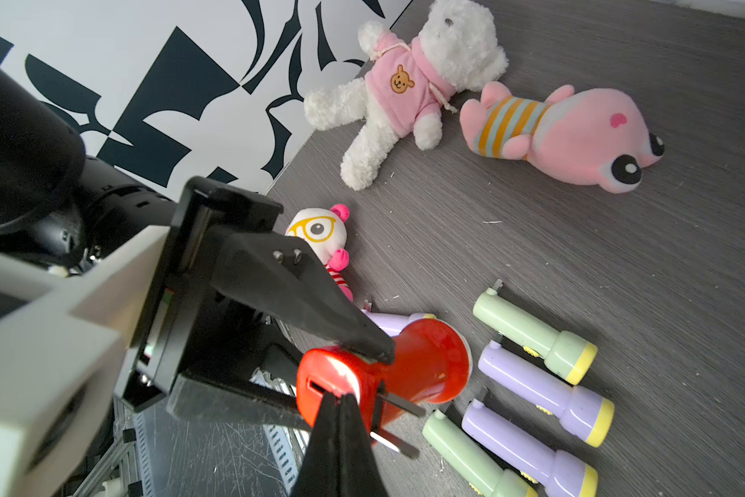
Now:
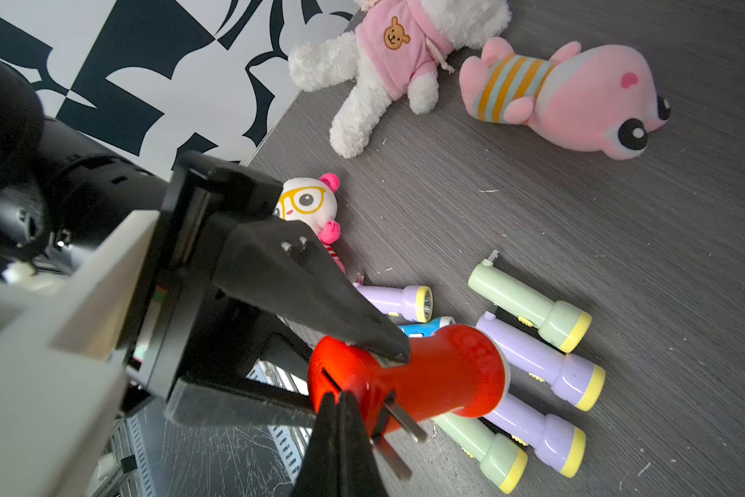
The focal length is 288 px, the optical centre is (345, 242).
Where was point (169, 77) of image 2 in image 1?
[198, 118]
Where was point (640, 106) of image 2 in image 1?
[631, 143]
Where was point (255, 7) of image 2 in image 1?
[276, 57]
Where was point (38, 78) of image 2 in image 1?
[86, 121]
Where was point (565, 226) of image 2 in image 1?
[568, 256]
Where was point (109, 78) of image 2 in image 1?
[146, 120]
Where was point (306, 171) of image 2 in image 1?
[319, 202]
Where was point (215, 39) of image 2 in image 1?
[240, 85]
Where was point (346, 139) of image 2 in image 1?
[356, 173]
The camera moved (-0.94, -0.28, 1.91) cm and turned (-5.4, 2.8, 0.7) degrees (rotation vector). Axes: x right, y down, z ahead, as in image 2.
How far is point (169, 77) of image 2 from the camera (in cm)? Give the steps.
In image 1: (198, 118)
Lens distortion: small, but non-square pixels can throw off triangulation
Depth: about 52.4 cm
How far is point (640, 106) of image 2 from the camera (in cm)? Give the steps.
In image 1: (631, 143)
Lens distortion: small, but non-square pixels can throw off triangulation
Depth: about 27.5 cm
